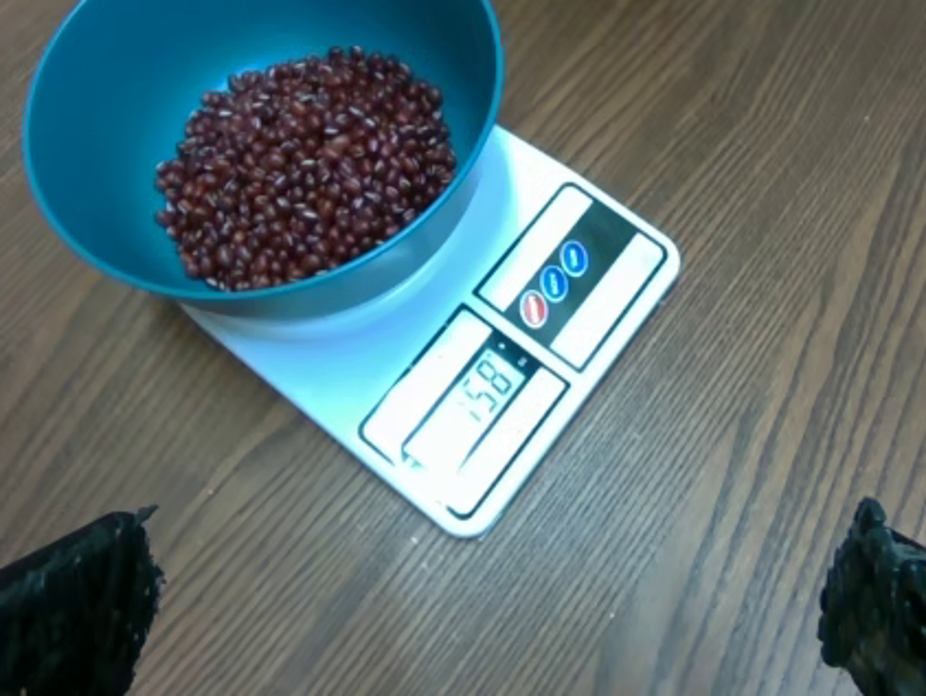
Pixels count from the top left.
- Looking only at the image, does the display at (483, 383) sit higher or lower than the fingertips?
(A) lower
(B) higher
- (B) higher
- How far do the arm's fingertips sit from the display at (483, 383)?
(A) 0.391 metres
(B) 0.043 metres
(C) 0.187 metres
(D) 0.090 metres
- (C) 0.187 metres
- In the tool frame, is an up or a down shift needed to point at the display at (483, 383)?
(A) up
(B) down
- (B) down
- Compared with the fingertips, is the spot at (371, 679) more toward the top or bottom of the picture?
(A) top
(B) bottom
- (B) bottom
